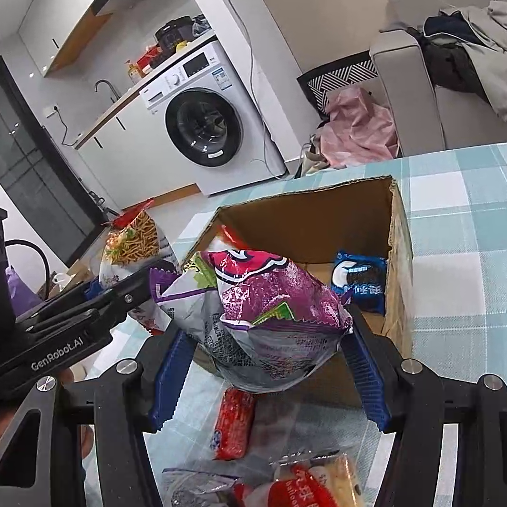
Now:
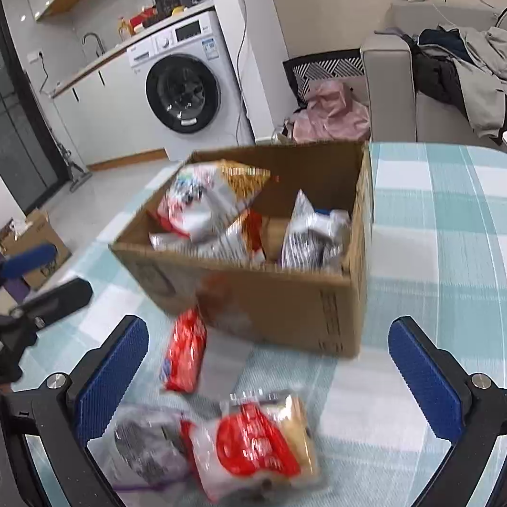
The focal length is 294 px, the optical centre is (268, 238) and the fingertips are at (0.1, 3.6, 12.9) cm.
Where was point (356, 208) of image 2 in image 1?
[390, 254]
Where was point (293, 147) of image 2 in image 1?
[320, 192]
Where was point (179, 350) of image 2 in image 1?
[228, 422]
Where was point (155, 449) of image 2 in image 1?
out of view
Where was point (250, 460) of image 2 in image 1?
out of view
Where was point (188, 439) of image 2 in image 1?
[242, 502]
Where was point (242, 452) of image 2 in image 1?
out of view
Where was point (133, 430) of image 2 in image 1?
[189, 498]
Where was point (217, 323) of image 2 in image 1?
[265, 387]
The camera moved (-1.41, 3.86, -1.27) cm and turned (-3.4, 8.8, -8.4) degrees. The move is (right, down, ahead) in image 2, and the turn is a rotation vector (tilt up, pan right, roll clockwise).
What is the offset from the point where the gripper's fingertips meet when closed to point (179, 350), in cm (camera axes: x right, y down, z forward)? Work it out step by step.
In image 1: (228, 422)
Lens distortion: too large to triangulate
Depth by eye ≈ 21.8 cm
Right of the camera ≈ -7.2 cm
Down from the camera ≈ 9.1 cm
From the fingertips = (right, down, depth) - fingertips = (-7.2, 9.1, 21.8) - (0.1, 3.6, 12.9) = (-7.3, 5.5, 8.9) cm
Between the fingers? no
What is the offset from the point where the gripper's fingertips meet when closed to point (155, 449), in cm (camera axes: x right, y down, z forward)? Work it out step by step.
In image 1: out of view, so can't triangulate
Depth by eye ≈ 16.6 cm
Right of the camera ≈ -8.5 cm
Down from the camera ≈ 15.7 cm
From the fingertips = (right, down, depth) - fingertips = (-8.5, 15.7, 16.6) - (0.1, 3.6, 12.9) = (-8.6, 12.1, 3.7) cm
Between the fingers? no
